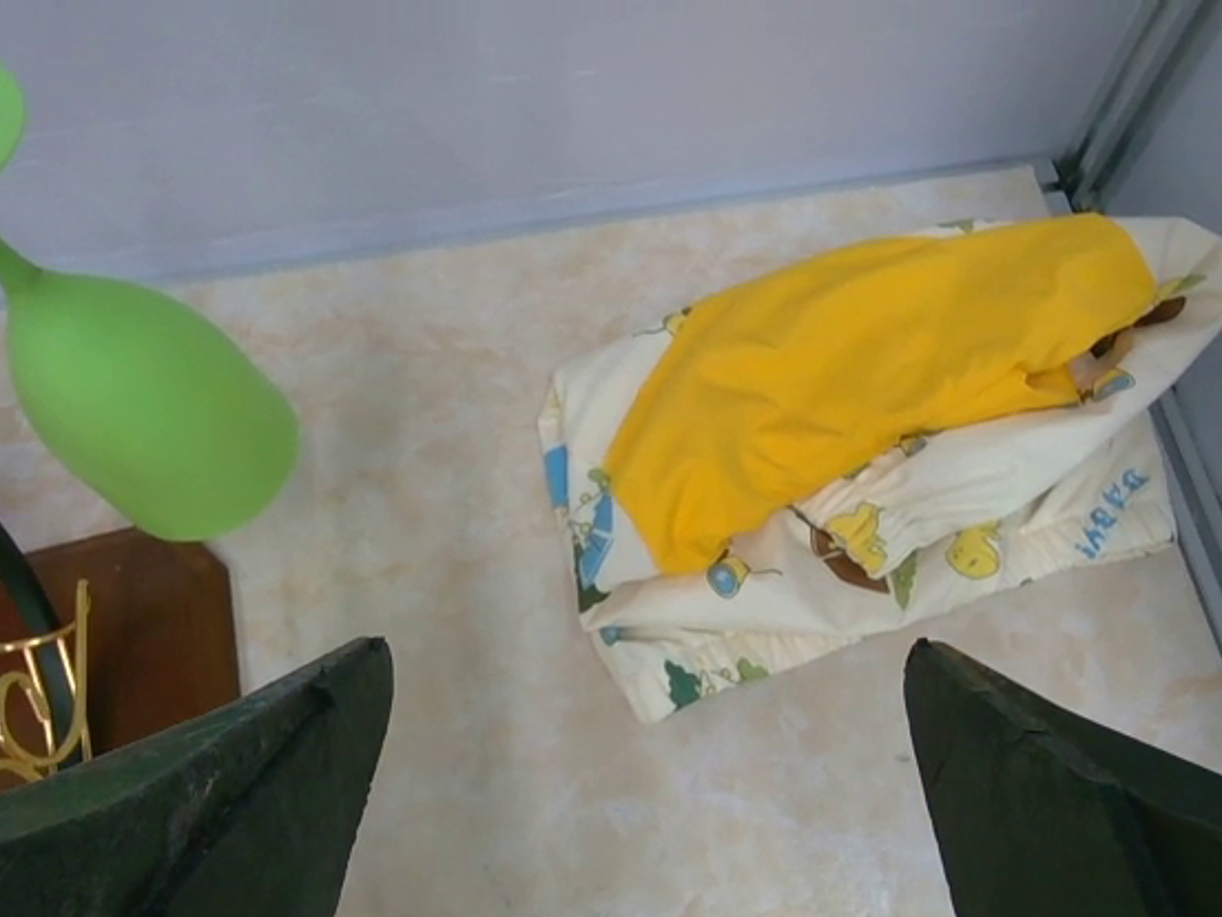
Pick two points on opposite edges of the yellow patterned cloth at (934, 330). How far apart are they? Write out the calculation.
Real span: about 27.9 cm
Opposite edges: (607, 478), (1133, 242)
Apparent span = sqrt((1133 - 607)^2 + (478 - 242)^2) = 577 px
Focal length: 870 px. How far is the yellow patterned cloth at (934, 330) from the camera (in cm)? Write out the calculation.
Distance = focal length * real span / apparent span = 870 * 27.9 / 577 = 42.1 cm
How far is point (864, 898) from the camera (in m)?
0.398
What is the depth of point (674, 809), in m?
0.413
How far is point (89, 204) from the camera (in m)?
0.502
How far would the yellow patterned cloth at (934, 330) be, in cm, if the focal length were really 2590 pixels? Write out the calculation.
Distance = focal length * real span / apparent span = 2590 * 27.9 / 577 = 125.2 cm
